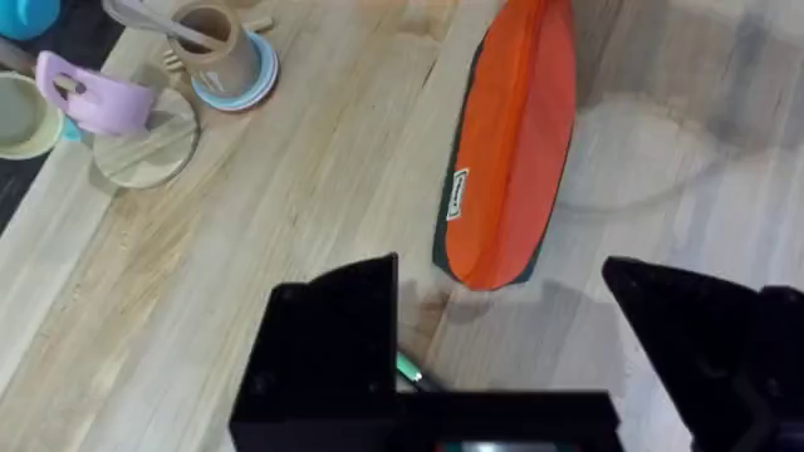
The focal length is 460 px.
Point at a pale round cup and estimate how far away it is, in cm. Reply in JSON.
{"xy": [32, 117], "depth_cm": 30.8}
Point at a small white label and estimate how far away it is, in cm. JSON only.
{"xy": [459, 180], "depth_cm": 33.1}
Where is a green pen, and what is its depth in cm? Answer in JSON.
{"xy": [408, 369], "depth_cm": 33.9}
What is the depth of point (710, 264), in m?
0.339
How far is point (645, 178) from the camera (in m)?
0.360
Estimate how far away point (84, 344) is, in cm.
38.7
